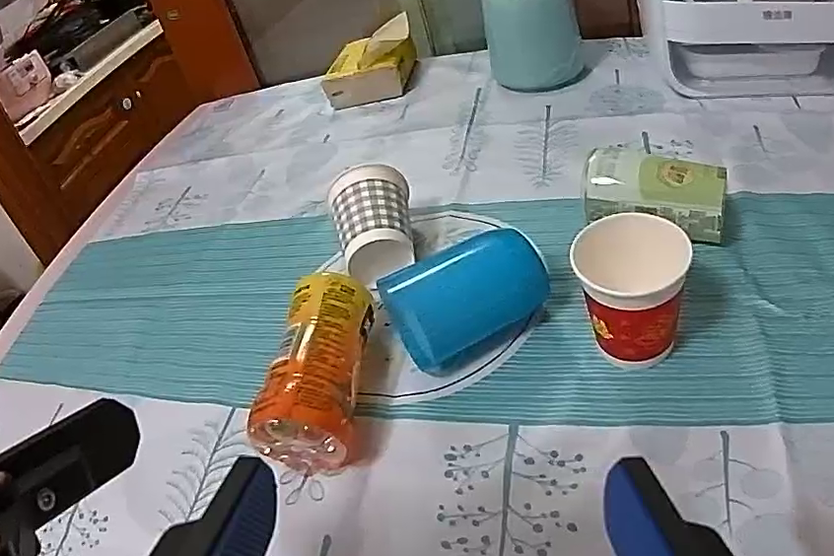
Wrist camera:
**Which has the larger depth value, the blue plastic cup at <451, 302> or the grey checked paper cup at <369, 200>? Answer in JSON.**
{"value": "grey checked paper cup"}

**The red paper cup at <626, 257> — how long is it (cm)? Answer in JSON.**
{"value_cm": 9.1}

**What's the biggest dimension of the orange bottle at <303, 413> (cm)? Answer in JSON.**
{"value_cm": 13.1}

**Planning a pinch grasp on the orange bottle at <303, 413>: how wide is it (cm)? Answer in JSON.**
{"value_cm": 5.4}

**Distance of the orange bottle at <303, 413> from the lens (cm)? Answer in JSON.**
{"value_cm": 33.1}

